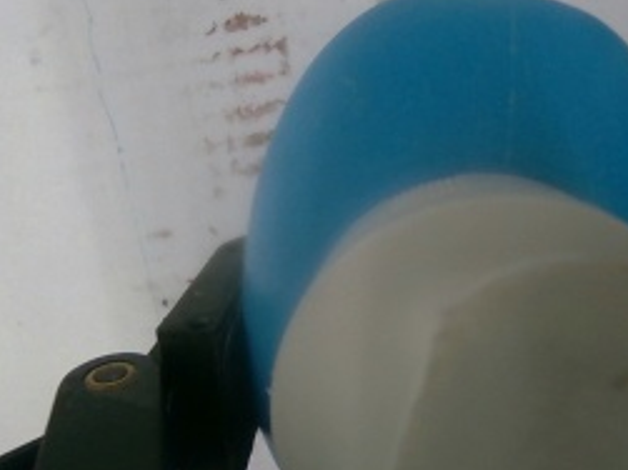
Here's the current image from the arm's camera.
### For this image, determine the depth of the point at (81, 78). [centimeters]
About 22.1 cm

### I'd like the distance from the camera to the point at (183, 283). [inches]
About 9.3 in

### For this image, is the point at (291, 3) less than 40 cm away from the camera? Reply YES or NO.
YES

